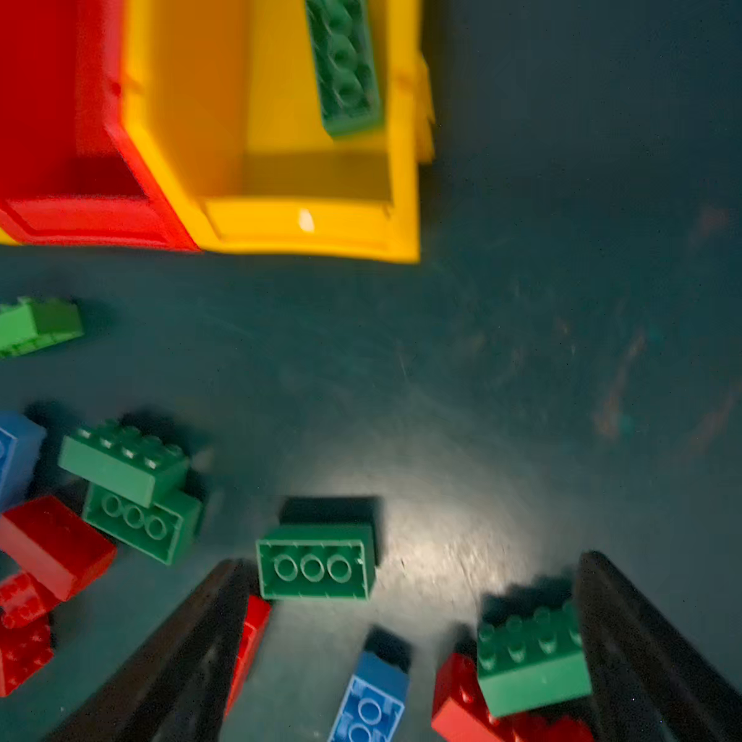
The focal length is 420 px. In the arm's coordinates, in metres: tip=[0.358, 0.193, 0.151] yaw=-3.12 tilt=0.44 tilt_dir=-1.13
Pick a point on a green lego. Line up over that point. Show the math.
Green lego: at (535, 673)
Going straight down, the gripper lands at: (436, 425)
Gap right in the picture ≈ 0.051 m
Gap up in the picture ≈ -0.106 m
Picture right, in the arm's axes = (cos(yaw), sin(yaw)) = (cos(-3.12), sin(-3.12)) = (-1.000, -0.022)
Picture up, in the arm's axes = (-sin(yaw), cos(yaw)) = (0.022, -1.000)
Move = gap right × picture right + gap up × picture up = 0.051 × (-1.000, -0.022) + (-0.106) × (0.022, -1.000) = (-0.053, 0.105) m
New position = tip + move = (0.358, 0.193) + (-0.053, 0.105) = (0.305, 0.298) m
Length of the move = √((-0.053)² + 0.105²) = 0.118 m
Already lined up (within 0.02 m)? 0.118 ≥ 0.02, so no
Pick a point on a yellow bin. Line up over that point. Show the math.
Yellow bin: at (209, 137)
Going straight down, the gripper lands at: (436, 425)
Gap right in the picture ≈ -0.114 m
Gap up in the picture ≈ 0.143 m
Picture right, in the arm's axes = (cos(yaw), sin(yaw)) = (cos(-3.12), sin(-3.12)) = (-1.000, -0.022)
Picture up, in the arm's axes = (-sin(yaw), cos(yaw)) = (0.022, -1.000)
Move = gap right × picture right + gap up × picture up = -0.114 × (-1.000, -0.022) + 0.143 × (0.022, -1.000) = (0.117, -0.140) m
New position = tip + move = (0.358, 0.193) + (0.117, -0.140) = (0.475, 0.053) m
Length of the move = √(0.117² + (-0.140)²) = 0.182 m
Already lined up (within 0.02 m)? 0.182 ≥ 0.02, so no
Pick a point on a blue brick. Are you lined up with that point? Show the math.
Blue brick: at (7, 439)
Going straight down, the gripper lands at: (436, 425)
Gap right in the picture ≈ -0.273 m
Gap up in the picture ≈ -0.015 m
Picture right, in the arm's axes = (cos(yaw), sin(yaw)) = (cos(-3.12), sin(-3.12)) = (-1.000, -0.022)
Picture up, in the arm's axes = (-sin(yaw), cos(yaw)) = (0.022, -1.000)
Move = gap right × picture right + gap up × picture up = -0.273 × (-1.000, -0.022) + (-0.015) × (0.022, -1.000) = (0.273, 0.021) m
New position = tip + move = (0.358, 0.193) + (0.273, 0.021) = (0.631, 0.214) m
Length of the move = √(0.273² + 0.021²) = 0.274 m
Lined up (within 0.02 m)? 0.274 ≥ 0.02, so no
